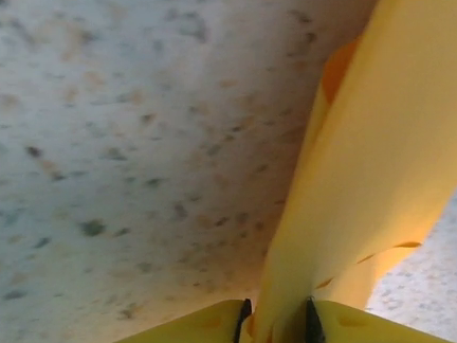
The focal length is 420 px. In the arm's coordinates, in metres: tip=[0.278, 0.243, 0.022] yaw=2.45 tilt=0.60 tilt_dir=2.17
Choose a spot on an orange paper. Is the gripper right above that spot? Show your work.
Orange paper: at (441, 67)
Where the gripper would land: (279, 320)
Gap right in the picture: about 0.047 m
Gap up in the picture: about 0.047 m
Picture right, in the arm's axes = (cos(yaw), sin(yaw)) = (cos(2.45), sin(2.45)) = (-0.770, 0.638)
Picture up, in the arm's axes = (-sin(yaw), cos(yaw)) = (-0.638, -0.770)
Move = gap right * picture right + gap up * picture up = 0.047 * (-0.770, 0.638) + 0.047 * (-0.638, -0.770) = (-0.066, -0.006) m
Target = tip + move = (0.278, 0.243) + (-0.066, -0.006) = (0.212, 0.237) m
Length of the move = sqrt((-0.066)^2 + (-0.006)^2) = 0.066 m
Lined up (within 0.02 m)? 0.066 >= 0.02, so no
